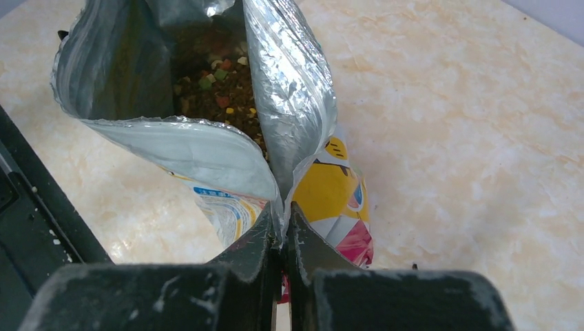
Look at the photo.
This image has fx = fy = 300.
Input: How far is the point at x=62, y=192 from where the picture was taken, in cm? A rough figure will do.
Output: 44
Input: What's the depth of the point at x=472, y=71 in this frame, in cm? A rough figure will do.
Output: 45
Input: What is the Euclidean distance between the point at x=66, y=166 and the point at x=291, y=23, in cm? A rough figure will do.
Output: 47
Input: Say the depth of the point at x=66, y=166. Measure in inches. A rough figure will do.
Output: 18
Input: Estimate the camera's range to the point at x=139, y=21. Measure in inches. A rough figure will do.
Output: 7
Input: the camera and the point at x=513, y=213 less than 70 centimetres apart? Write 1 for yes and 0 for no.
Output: 1
